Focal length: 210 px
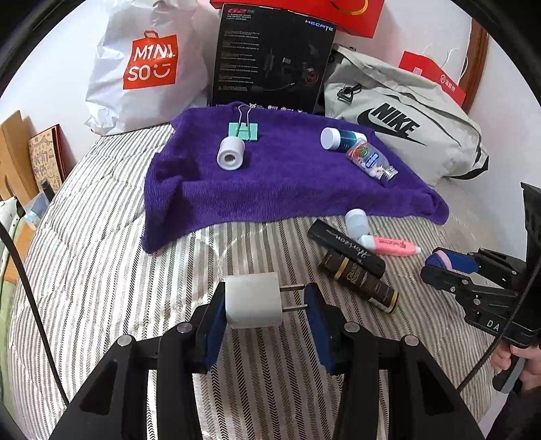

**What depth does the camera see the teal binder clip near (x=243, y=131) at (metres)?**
I'd estimate 0.266 meters.

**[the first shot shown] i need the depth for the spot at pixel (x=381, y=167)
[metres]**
0.252 meters.

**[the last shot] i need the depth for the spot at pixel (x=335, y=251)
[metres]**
0.170 meters, roughly.

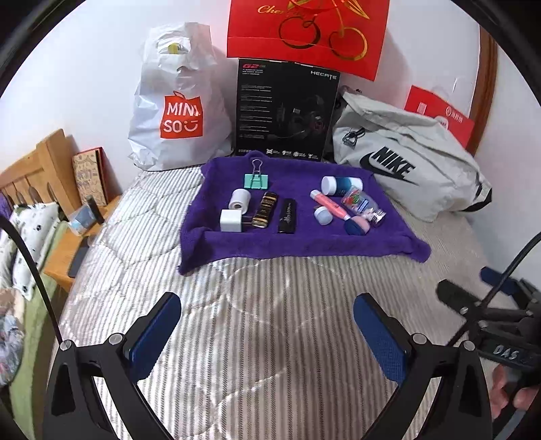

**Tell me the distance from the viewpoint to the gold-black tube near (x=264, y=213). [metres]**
The camera is 0.312 meters from the gold-black tube near (x=264, y=213).

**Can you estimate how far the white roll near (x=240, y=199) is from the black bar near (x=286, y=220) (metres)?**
It's about 0.076 meters.

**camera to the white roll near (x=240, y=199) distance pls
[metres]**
I'd say 0.305 meters.

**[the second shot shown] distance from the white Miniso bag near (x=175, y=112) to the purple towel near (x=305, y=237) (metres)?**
Looks like 0.316 meters.

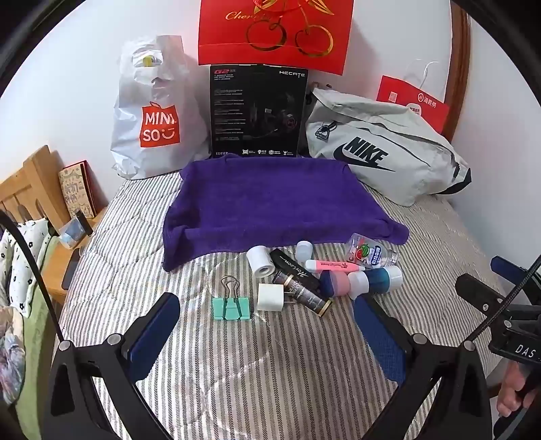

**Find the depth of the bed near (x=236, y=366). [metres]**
The bed near (x=236, y=366) sits about 0.138 meters away.

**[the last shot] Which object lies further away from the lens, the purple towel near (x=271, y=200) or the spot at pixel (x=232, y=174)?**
The spot at pixel (x=232, y=174), by depth.

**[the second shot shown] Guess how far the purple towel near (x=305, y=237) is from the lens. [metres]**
It's about 0.257 meters away.

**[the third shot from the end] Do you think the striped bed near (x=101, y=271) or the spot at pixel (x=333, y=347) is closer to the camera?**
The spot at pixel (x=333, y=347) sits closer.

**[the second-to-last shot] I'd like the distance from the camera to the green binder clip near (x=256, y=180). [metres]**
0.364 meters or so.

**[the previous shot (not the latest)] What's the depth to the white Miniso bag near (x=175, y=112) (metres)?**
0.304 meters from the camera.

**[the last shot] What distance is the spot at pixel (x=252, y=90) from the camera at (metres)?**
I'd say 0.367 meters.

